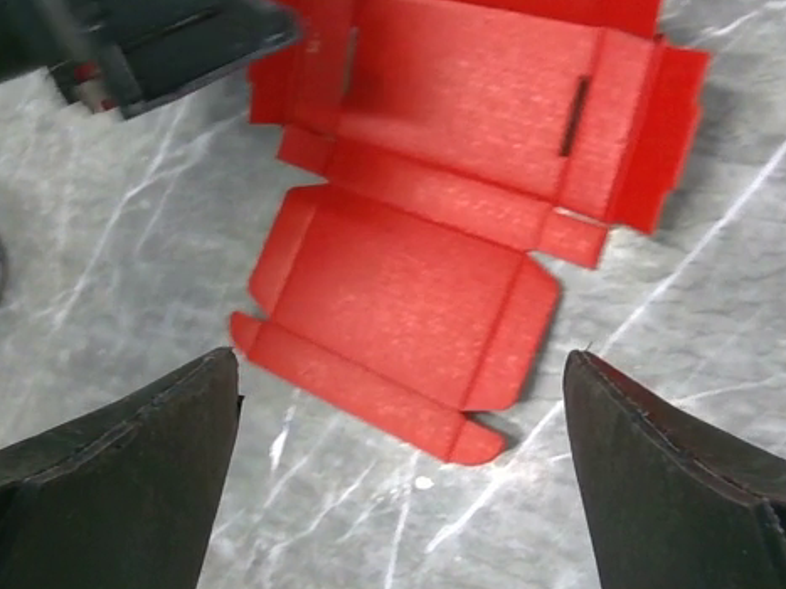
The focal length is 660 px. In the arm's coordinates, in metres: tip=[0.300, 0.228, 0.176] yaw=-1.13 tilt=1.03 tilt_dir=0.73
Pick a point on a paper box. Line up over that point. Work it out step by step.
Paper box: at (445, 187)
Going straight down, the gripper lands at: (575, 355)
Error right in the picture ~ -0.060 m
Error up in the picture ~ 0.080 m
Picture right, in the arm's axes = (cos(yaw), sin(yaw)) = (cos(-1.13), sin(-1.13)) = (0.427, -0.904)
Picture up, in the arm's axes = (-sin(yaw), cos(yaw)) = (0.904, 0.427)
Move = error right * picture right + error up * picture up = -0.060 * (0.427, -0.904) + 0.080 * (0.904, 0.427) = (0.047, 0.088) m
Target = tip + move = (0.300, 0.228) + (0.047, 0.088) = (0.347, 0.316) m
Distance to move = sqrt(0.047**2 + 0.088**2) = 0.100 m
Lined up to begin with (within 0.02 m)? 0.100 >= 0.02, so no
